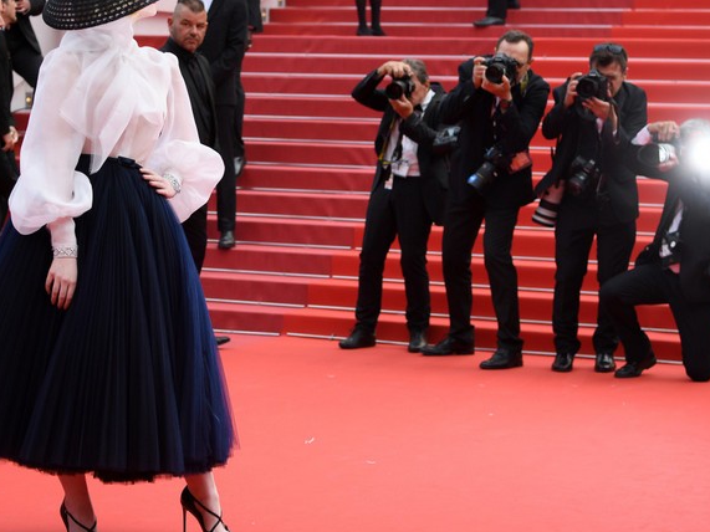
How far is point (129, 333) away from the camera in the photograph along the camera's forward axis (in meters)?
3.54

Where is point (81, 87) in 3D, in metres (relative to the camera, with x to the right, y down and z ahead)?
(-0.74, -0.48, 3.55)

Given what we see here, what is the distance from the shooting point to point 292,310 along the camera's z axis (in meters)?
8.12

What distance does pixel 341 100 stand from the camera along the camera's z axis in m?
10.2

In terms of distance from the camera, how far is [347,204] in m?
9.03

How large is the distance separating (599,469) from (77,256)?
7.85 feet

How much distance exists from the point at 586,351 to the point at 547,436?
185 cm

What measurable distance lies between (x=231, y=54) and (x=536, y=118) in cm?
240

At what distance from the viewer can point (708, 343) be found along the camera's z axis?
664 cm

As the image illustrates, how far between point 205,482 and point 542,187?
138 inches

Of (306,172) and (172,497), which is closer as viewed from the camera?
(172,497)

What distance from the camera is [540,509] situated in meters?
4.51

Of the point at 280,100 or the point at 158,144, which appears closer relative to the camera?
the point at 158,144

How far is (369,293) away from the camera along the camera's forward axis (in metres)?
7.55

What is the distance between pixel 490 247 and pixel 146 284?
3.62 m

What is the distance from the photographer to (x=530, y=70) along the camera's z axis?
7.12 meters

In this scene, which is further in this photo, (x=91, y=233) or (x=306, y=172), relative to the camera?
(x=306, y=172)

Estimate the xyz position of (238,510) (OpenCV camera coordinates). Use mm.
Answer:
(-391, 817, 4398)

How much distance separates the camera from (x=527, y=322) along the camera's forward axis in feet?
25.3

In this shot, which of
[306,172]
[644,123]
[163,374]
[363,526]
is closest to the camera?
[163,374]

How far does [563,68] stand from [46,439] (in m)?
7.20

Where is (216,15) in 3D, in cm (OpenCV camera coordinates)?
(-90, -163, 850)

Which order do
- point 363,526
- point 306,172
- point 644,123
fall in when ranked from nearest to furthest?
point 363,526 < point 644,123 < point 306,172
